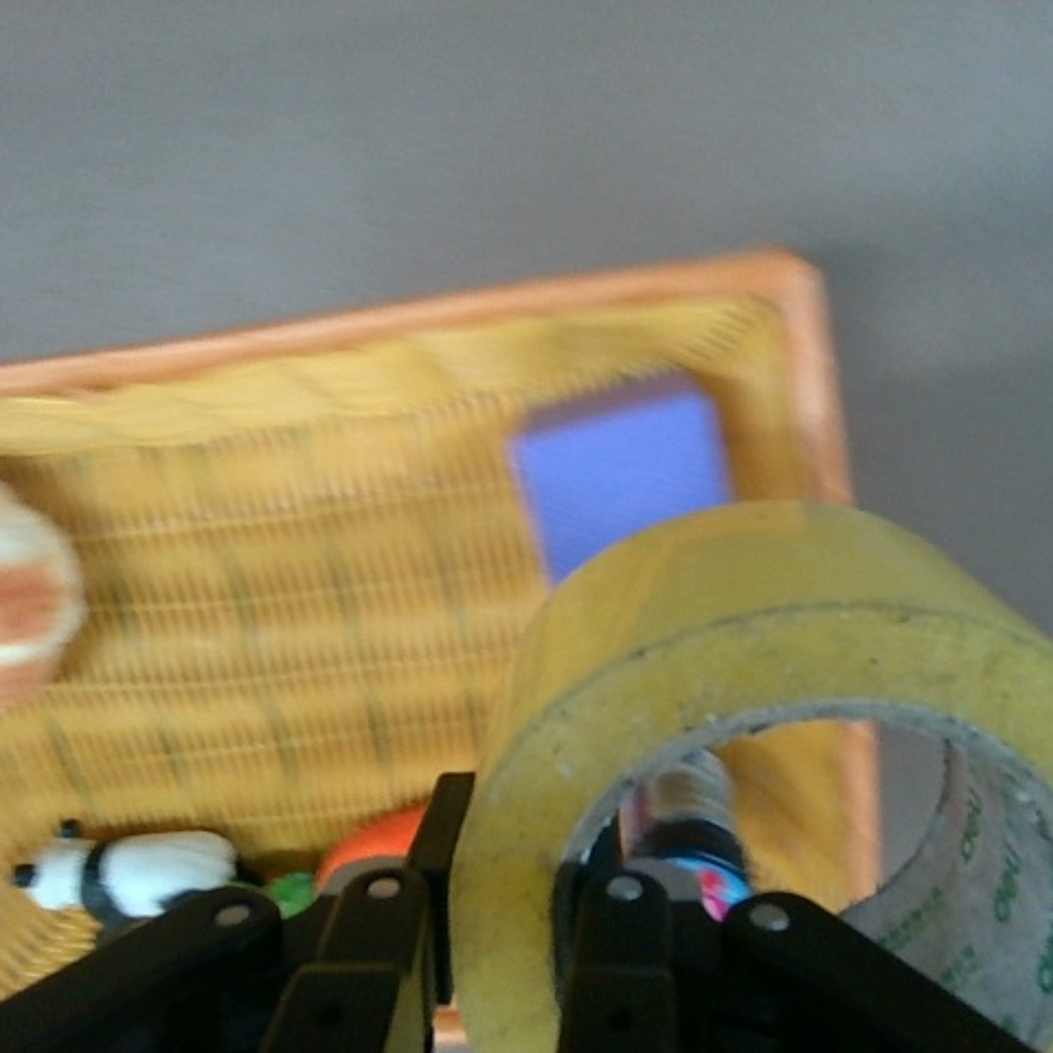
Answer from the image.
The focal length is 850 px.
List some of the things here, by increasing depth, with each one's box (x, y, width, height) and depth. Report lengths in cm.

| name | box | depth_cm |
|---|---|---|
| blue block | [513, 375, 220, 209] | 26.1 |
| small bottle | [621, 750, 131, 171] | 30.3 |
| panda figurine | [13, 820, 235, 117] | 35.0 |

